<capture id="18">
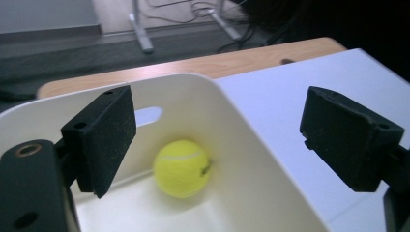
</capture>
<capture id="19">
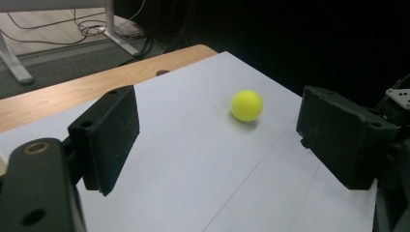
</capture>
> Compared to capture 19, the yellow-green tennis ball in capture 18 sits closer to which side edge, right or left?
Left.
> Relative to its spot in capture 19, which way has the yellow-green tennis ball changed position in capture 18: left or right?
Left.
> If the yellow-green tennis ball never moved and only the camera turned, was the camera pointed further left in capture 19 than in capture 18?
Yes.
